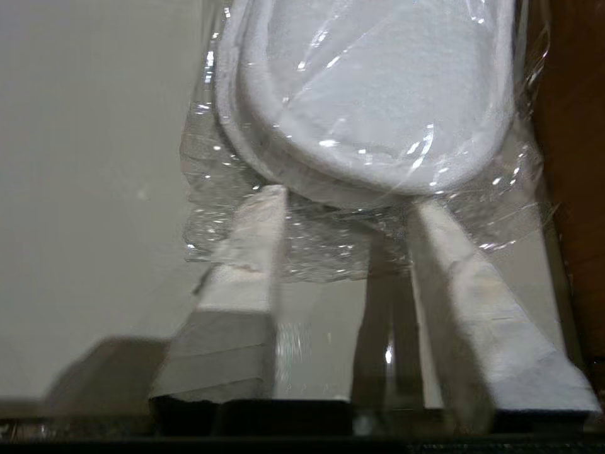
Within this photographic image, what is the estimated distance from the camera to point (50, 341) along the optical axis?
0.623 feet

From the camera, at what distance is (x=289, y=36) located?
16.8cm

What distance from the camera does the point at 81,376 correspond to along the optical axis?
19.0 cm

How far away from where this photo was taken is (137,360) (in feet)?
0.648

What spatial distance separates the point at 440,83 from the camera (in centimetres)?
16.8

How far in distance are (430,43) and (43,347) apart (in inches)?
8.68

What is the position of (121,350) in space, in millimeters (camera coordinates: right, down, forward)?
(-87, 60, 197)

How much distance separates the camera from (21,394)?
0.182 metres

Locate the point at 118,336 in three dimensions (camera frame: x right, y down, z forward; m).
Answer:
(-0.089, 0.053, 0.199)

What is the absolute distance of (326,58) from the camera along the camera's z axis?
17.1 centimetres

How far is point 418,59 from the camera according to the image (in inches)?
6.79

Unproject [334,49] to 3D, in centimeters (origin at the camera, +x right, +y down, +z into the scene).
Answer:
(1.4, -7.5, 17.2)

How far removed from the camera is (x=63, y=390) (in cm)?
18.7
